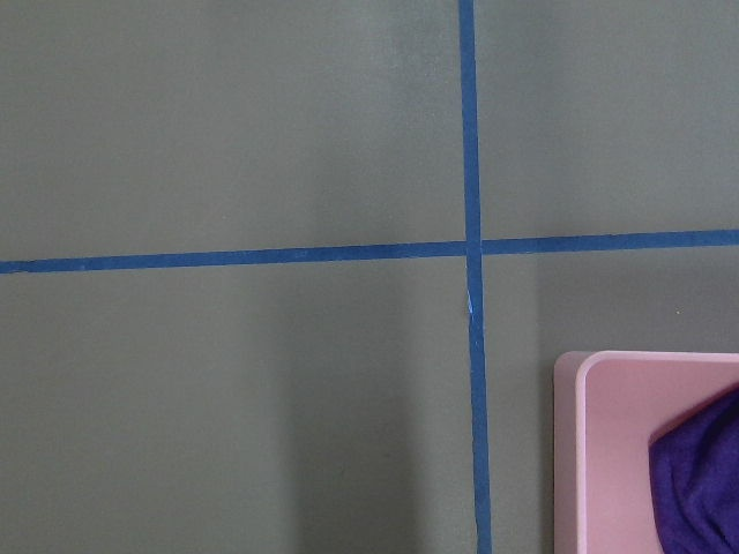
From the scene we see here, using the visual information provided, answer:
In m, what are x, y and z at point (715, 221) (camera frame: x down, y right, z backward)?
(-0.035, 0.221, -0.342)

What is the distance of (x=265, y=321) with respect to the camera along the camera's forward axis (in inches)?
15.02

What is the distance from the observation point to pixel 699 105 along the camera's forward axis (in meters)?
0.35

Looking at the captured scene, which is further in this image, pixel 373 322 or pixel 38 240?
pixel 38 240

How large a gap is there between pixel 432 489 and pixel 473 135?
0.24 m

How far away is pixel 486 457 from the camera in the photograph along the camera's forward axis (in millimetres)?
355

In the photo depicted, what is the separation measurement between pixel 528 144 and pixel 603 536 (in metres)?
0.26

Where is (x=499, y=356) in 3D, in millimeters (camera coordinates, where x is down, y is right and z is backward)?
(54, 86, -357)

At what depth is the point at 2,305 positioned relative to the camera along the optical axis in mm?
412

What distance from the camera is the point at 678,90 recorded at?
34.8 centimetres

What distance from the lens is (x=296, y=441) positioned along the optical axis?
37.4 cm

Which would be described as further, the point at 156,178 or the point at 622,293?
the point at 156,178

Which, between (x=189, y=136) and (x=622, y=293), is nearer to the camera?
(x=622, y=293)

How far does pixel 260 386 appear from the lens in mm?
380

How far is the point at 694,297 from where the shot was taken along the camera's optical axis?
0.34m

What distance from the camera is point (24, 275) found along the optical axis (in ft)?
1.35

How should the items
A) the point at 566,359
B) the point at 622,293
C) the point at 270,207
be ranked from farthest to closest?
1. the point at 270,207
2. the point at 622,293
3. the point at 566,359

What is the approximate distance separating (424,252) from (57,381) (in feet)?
0.96

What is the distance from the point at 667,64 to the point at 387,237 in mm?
217

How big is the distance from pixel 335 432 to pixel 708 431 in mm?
235

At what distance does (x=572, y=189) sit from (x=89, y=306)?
1.174ft

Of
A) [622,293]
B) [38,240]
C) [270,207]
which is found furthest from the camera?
[38,240]

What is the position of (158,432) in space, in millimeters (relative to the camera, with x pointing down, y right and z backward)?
(114, -154, -388)
